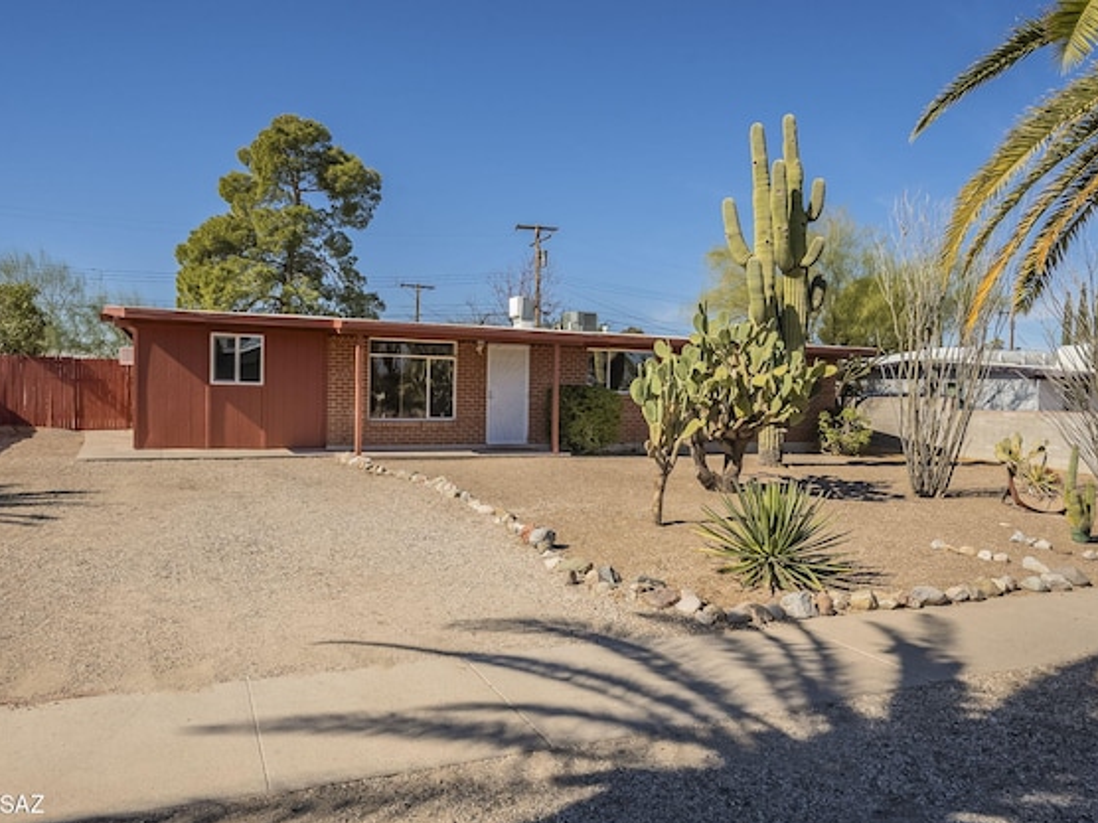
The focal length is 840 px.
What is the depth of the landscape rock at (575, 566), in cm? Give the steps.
Endpoints: (555, 564), (591, 567)
Real size ≈ 32.0 cm
Size in pixels = √((591 − 555)² + (567 − 564)²) = 36 px
Depth = focal length × real size / size in pixels = 840 × 32.0 / 36 = 746.7 cm
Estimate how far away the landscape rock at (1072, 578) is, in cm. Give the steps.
Endpoints: (1053, 571), (1092, 584)
Real size ≈ 37.6 cm
Size in pixels = √((1092 − 1053)² + (584 − 571)²) = 41 px
Depth = focal length × real size / size in pixels = 840 × 37.6 / 41 = 770.3 cm
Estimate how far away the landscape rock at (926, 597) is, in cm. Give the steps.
Endpoints: (908, 604), (949, 599)
Real size ≈ 33.4 cm
Size in pixels = √((949 − 908)² + (604 − 599)²) = 41 px
Depth = focal length × real size / size in pixels = 840 × 33.4 / 41 = 684.3 cm
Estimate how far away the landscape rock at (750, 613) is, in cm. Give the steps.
Endpoints: (726, 611), (773, 617)
Real size ≈ 35.2 cm
Size in pixels = √((773 − 726)² + (617 − 611)²) = 47 px
Depth = focal length × real size / size in pixels = 840 × 35.2 / 47 = 629.1 cm
